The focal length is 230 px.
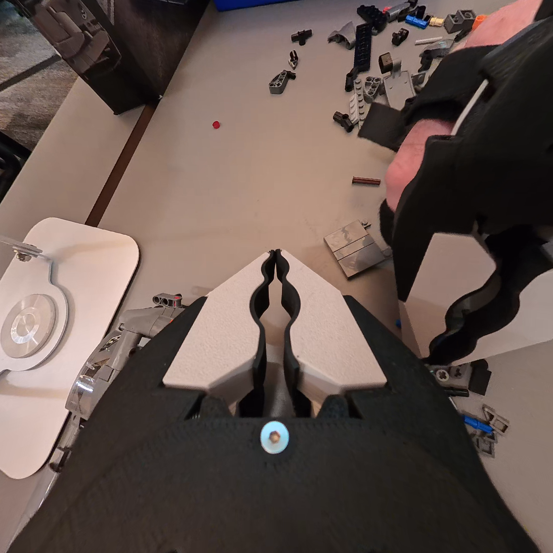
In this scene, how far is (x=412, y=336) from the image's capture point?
0.428 feet

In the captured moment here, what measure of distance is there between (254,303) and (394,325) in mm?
124

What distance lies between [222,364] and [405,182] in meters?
0.105

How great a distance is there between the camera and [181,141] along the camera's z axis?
270 mm

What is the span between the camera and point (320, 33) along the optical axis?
0.889 feet

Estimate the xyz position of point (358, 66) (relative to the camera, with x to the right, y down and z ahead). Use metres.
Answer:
(0.084, -0.214, 0.237)

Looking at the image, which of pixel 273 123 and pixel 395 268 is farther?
pixel 273 123

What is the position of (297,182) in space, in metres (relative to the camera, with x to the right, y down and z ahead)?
(0.021, -0.090, 0.222)

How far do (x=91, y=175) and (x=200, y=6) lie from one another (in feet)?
0.925

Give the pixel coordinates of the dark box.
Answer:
[98,50]

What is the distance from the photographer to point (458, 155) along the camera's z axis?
7.2 centimetres

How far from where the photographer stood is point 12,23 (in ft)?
7.390

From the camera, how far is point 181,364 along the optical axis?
68 millimetres

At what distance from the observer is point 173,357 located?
0.071 m

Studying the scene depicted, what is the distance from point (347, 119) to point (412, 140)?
0.151 m

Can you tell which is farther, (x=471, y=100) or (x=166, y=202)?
(x=166, y=202)

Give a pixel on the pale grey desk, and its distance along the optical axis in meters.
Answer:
(239, 179), 0.237 meters

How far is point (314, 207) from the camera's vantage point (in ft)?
0.692

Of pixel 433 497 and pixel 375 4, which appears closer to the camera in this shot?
pixel 433 497
